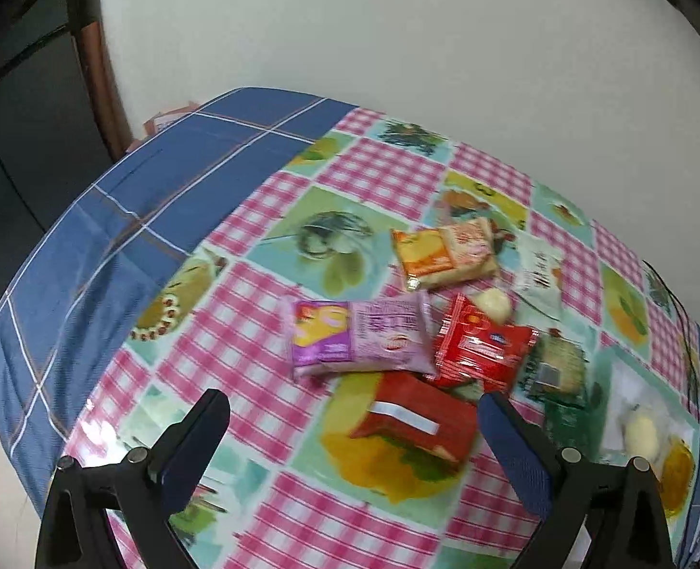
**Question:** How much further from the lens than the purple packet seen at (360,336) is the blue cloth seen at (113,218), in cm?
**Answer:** 8.4 centimeters.

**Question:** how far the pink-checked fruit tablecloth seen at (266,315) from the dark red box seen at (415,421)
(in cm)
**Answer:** Roughly 13.7 centimeters.

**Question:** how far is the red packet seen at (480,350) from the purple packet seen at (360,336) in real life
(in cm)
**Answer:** Somewhere around 8.2 centimeters.

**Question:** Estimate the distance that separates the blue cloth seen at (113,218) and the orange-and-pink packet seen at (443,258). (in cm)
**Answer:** My estimate is 37.3 centimeters.

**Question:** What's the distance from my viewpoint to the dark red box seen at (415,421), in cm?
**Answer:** I'd estimate 16.8 centimeters.

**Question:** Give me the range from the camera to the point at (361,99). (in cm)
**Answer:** Depth: 43.4 centimeters.

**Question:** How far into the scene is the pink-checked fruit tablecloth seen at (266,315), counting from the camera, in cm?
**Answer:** Its depth is about 22.6 centimeters.

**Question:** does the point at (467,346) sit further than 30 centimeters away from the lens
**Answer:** no

